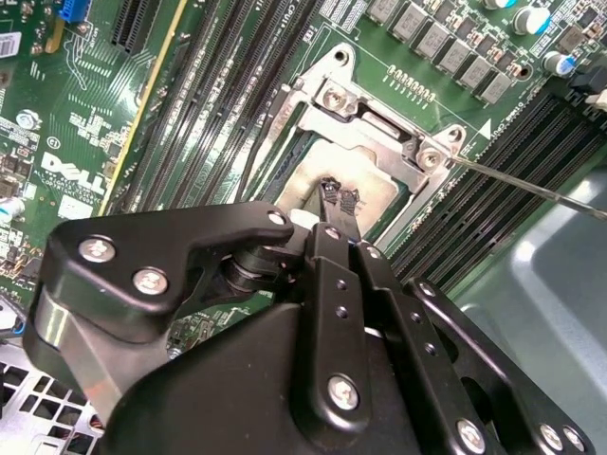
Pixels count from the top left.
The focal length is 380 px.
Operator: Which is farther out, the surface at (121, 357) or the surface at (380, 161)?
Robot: My answer is the surface at (380, 161).
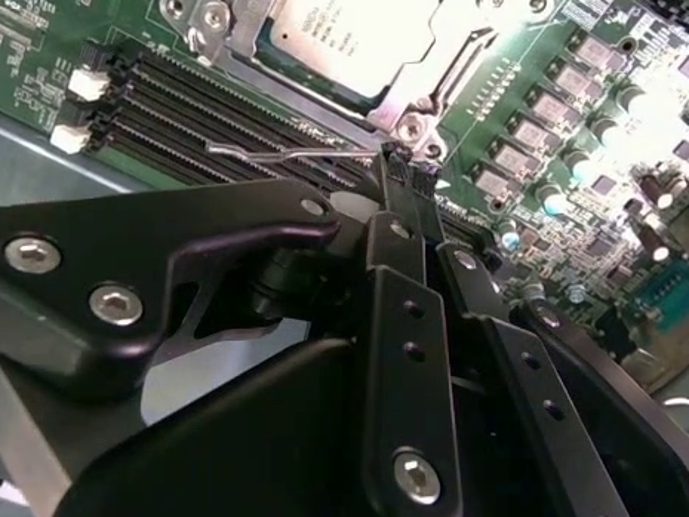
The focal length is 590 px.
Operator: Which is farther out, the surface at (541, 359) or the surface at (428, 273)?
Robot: My answer is the surface at (428, 273).
